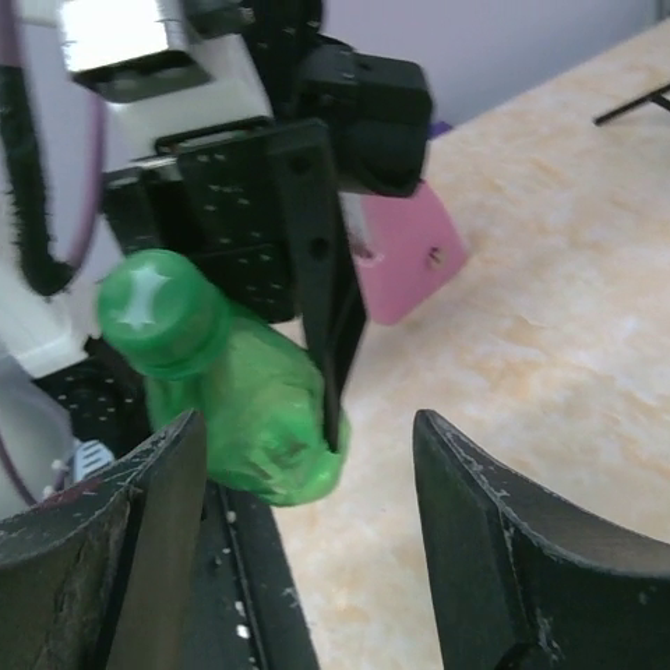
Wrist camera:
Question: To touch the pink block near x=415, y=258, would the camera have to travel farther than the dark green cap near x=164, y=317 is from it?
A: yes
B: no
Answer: A

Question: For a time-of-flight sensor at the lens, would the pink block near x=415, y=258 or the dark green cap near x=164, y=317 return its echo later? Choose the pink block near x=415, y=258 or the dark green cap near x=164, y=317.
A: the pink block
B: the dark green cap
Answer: A

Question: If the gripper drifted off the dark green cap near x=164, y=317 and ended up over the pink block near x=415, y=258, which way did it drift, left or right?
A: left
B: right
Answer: B

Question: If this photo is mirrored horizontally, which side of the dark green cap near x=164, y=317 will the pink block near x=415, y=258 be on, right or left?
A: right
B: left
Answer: B

